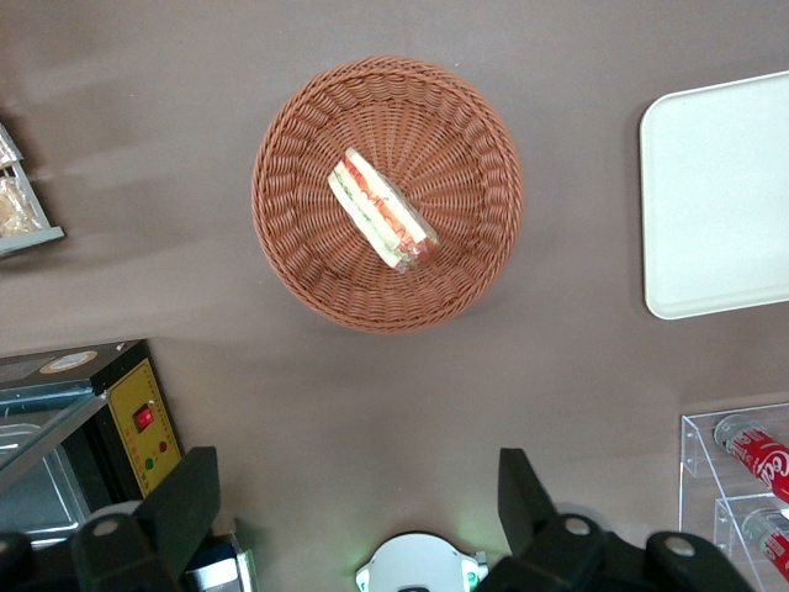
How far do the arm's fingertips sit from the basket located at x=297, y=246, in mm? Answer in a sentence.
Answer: The straight-line distance between the gripper tips and the basket located at x=297, y=246 is 429 millimeters.
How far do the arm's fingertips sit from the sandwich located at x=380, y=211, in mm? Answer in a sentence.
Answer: The straight-line distance between the gripper tips and the sandwich located at x=380, y=211 is 342 millimeters.
